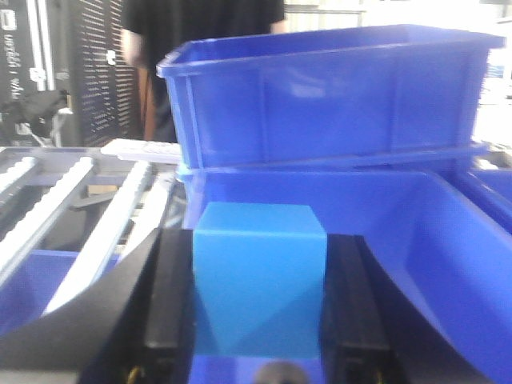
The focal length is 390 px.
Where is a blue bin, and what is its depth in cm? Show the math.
Pixel: (305, 96)
Edges: (172, 107), (481, 82)
Apparent size = sqrt((481 - 172)^2 + (107 - 82)^2) = 310 px
True size: about 43.7 cm
Depth = focal length * true size / apparent size = 390 * 43.7 / 310 = 55.0 cm
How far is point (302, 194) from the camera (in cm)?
58.8
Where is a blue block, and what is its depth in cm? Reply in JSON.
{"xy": [260, 252], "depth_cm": 10.7}
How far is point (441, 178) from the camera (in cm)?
55.9
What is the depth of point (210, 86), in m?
0.554
